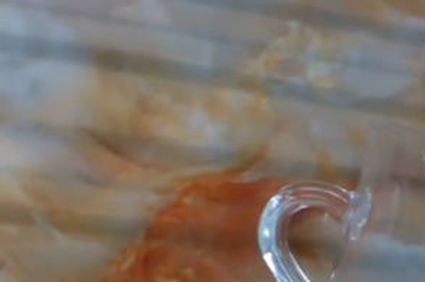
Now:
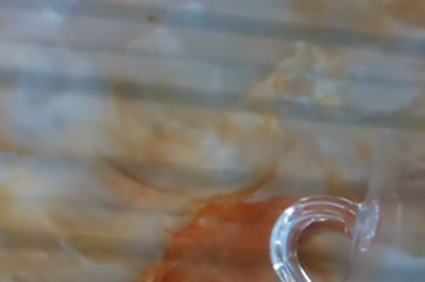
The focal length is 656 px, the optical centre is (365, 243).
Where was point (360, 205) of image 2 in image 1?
[352, 193]
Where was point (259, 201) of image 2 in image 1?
[248, 182]
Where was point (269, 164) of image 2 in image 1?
[259, 145]
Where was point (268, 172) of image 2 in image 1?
[258, 152]
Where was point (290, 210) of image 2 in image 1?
[280, 194]
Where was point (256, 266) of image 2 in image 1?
[243, 249]
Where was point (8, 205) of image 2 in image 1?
out of view
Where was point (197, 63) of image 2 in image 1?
[187, 35]
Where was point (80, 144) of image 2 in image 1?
[59, 114]
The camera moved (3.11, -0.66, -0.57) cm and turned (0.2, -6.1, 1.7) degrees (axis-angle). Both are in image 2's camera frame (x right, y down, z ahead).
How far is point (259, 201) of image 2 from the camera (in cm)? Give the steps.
In image 1: (248, 182)
Lens distortion: small
Without the rotation = (248, 182) rotated by (-0.2, 6.1, -1.7) degrees = (317, 188)
Disparity in x = 317 - 259 = 58 px
Pixels from centre = 317 - 365 = -48 px
Depth = (focal length × move right - pixels from centre × move ahead) / disparity = (656 × 3.11 - (-48) × (-0.57)) / 58 = (2040.16 - 27.36) / 58 = 2012.8 / 58 = 34.7 cm
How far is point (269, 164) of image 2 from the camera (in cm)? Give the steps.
In image 1: (259, 145)
Lens distortion: small
Without the rotation = (259, 145) rotated by (-0.2, 6.1, -1.7) degrees = (327, 151)
Disparity in x = 327 - 269 = 58 px
Pixels from centre = 327 - 365 = -38 px
Depth = (focal length × move right - pixels from centre × move ahead) / disparity = (656 × 3.11 - (-38) × (-0.57)) / 58 = (2040.16 - 21.66) / 58 = 2018.5 / 58 = 34.8 cm
